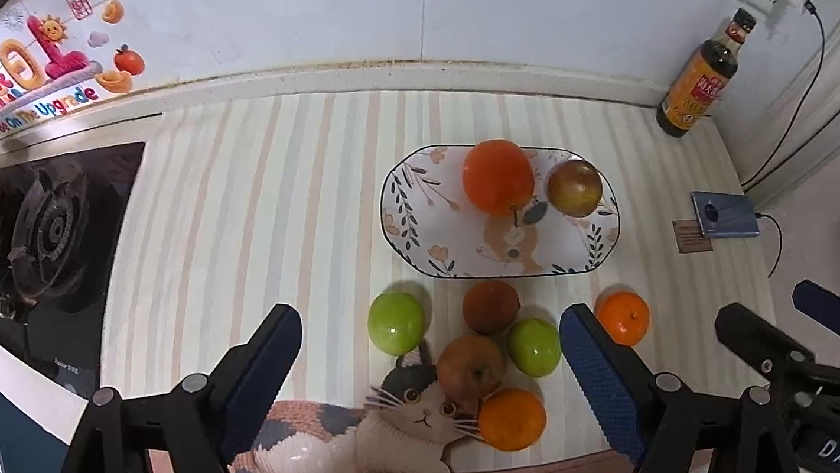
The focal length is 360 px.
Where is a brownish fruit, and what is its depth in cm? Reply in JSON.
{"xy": [575, 184], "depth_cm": 36.1}
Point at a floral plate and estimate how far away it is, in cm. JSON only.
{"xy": [430, 224], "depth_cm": 39.3}
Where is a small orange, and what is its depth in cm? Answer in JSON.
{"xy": [513, 419], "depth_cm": 27.1}
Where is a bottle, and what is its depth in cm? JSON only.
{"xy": [709, 70], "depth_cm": 35.4}
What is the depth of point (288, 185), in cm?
41.5
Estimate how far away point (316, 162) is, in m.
0.43
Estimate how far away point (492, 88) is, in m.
0.48
